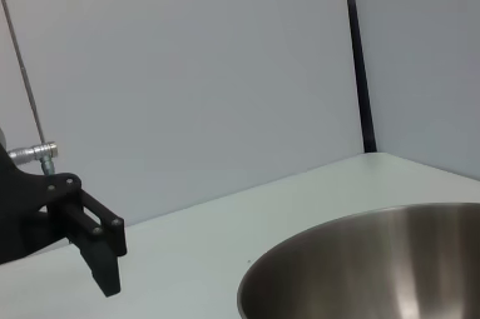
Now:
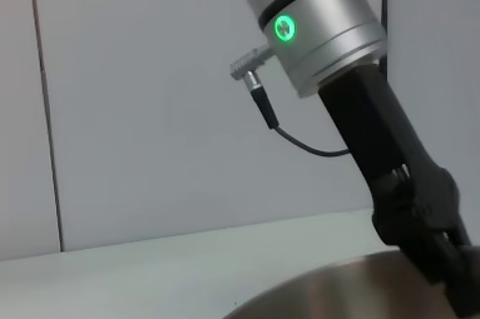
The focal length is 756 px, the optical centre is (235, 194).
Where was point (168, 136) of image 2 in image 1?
[155, 115]
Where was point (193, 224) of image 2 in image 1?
[193, 196]
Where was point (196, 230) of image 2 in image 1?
[196, 202]
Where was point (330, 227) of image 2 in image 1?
[325, 178]
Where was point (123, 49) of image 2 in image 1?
[98, 35]
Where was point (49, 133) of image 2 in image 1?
[39, 129]
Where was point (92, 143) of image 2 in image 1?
[82, 132]
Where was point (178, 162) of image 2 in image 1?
[169, 138]
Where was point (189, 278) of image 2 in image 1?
[200, 247]
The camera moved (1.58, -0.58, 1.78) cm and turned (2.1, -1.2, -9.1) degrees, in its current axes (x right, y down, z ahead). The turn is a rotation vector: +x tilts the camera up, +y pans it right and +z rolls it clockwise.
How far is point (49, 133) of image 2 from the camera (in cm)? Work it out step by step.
Same point in image 1: (39, 129)
Lens distortion: small
With the camera's turn undone = (39, 129) rotated by (-2.1, 1.2, 9.1) degrees = (67, 128)
Shift in x = 67 - 49 = 18 px
Pixels from centre = 67 - 235 = -168 px
Depth = (focal length · move right - pixels from centre · move ahead) / shift = (756 · 1.58 - (-168) · 1.78) / 18 = (1194.48 - (-299.04)) / 18 = 1493.52 / 18 = 83.0 cm
